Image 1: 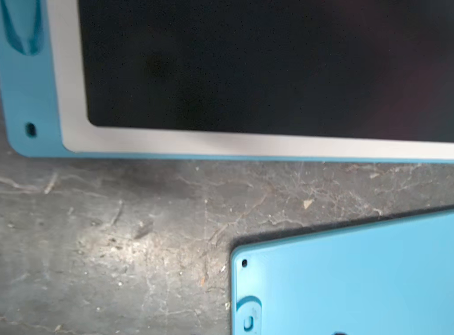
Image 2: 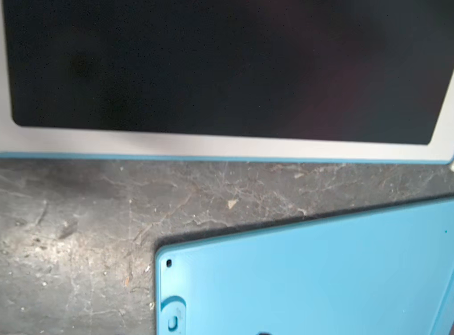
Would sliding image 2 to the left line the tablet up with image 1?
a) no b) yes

a

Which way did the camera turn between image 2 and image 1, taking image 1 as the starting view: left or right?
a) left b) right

b

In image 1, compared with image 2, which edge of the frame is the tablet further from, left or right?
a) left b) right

a

